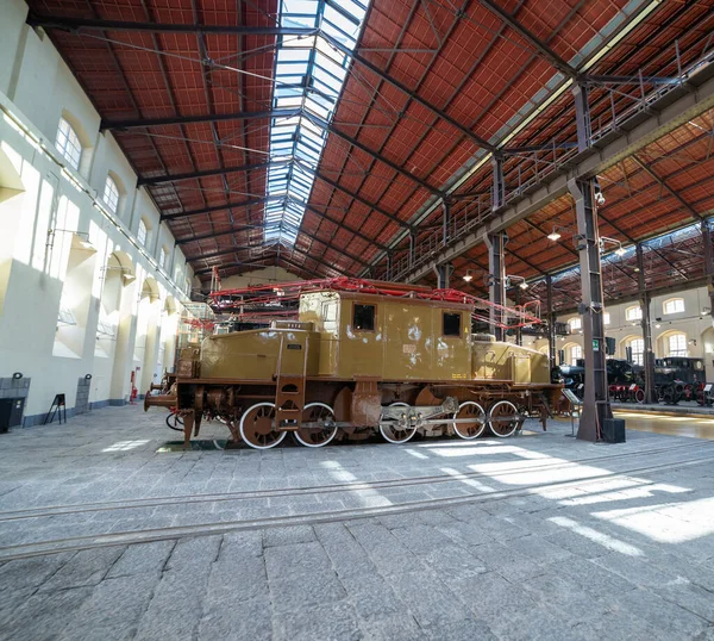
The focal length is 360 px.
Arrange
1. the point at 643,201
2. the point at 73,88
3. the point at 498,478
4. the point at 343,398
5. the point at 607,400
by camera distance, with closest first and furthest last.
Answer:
the point at 498,478, the point at 343,398, the point at 607,400, the point at 73,88, the point at 643,201

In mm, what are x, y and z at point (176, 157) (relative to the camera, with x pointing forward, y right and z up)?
(14344, -7282, 6561)

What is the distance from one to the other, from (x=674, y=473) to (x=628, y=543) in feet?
10.7

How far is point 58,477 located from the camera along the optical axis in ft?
14.0

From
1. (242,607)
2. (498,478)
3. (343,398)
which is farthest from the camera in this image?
(343,398)

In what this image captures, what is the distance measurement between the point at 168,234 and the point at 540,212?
1925 cm

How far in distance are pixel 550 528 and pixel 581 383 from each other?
19.2 meters

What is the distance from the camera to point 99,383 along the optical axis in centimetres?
1312

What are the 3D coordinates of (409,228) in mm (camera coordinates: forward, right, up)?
(18688, 2787, 4853)

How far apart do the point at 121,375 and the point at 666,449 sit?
17077 mm

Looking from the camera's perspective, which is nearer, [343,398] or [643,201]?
[343,398]

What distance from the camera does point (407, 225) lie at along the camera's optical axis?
61.3 ft

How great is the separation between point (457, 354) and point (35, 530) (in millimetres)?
6679

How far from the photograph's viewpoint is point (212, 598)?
1.98m

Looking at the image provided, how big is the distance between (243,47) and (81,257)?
26.8ft

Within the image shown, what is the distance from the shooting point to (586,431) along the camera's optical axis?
8.05 meters

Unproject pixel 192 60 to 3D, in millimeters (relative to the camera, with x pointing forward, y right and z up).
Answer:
(10203, -4735, 7470)

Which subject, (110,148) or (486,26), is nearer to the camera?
(486,26)

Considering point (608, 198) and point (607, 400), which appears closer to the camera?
point (607, 400)

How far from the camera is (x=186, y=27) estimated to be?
9141 mm

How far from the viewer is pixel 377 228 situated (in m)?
20.6

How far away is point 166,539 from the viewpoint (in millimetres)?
2709

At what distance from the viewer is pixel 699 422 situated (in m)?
12.1
